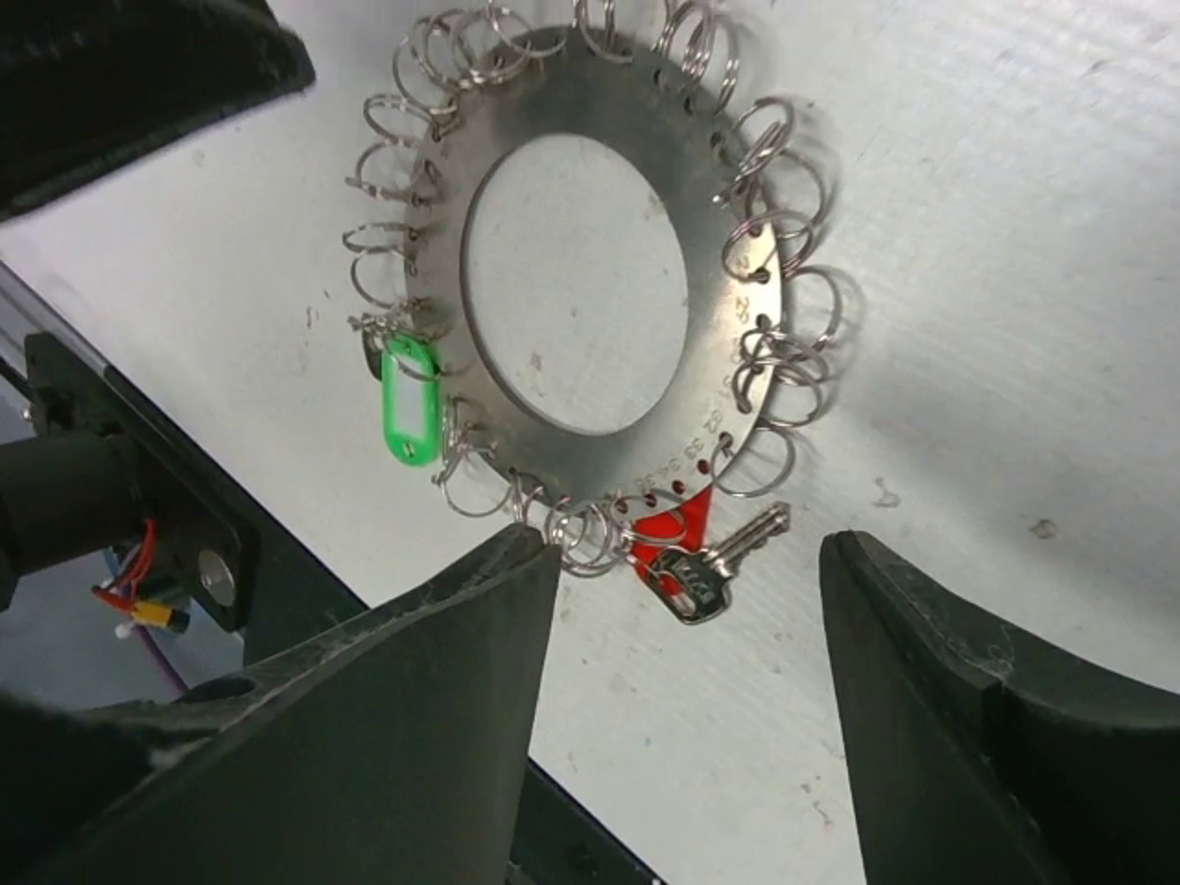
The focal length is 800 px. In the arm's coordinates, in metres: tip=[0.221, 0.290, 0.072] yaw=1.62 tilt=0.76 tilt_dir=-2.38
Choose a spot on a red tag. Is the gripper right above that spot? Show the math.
Red tag: at (659, 526)
Where the gripper would land: (828, 441)
Offset right in the image ~ -0.052 m
Offset up in the image ~ -0.035 m
Image right, in the arm's axes = (cos(yaw), sin(yaw)) = (cos(1.62), sin(1.62)) = (-0.049, 0.999)
Image up, in the arm's axes = (-sin(yaw), cos(yaw)) = (-0.999, -0.049)
Move = offset right * image right + offset up * image up = -0.052 * (-0.049, 0.999) + (-0.035) * (-0.999, -0.049) = (0.038, -0.050) m
Goal = tip + move = (0.221, 0.290) + (0.038, -0.050) = (0.259, 0.240) m
Distance to move = sqrt(0.038**2 + (-0.050)**2) = 0.063 m
Lined up (within 0.02 m)? 0.063 >= 0.02, so no
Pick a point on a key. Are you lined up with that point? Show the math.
Key: at (703, 570)
Where the gripper would land: (828, 441)
Offset right in the image ~ -0.036 m
Offset up in the image ~ -0.045 m
Image right, in the arm's axes = (cos(yaw), sin(yaw)) = (cos(1.62), sin(1.62)) = (-0.049, 0.999)
Image up, in the arm's axes = (-sin(yaw), cos(yaw)) = (-0.999, -0.049)
Move = offset right * image right + offset up * image up = -0.036 * (-0.049, 0.999) + (-0.045) * (-0.999, -0.049) = (0.047, -0.034) m
Goal = tip + move = (0.221, 0.290) + (0.047, -0.034) = (0.268, 0.256) m
Distance to move = sqrt(0.047**2 + (-0.034)**2) = 0.058 m
Lined up (within 0.02 m)? 0.058 >= 0.02, so no
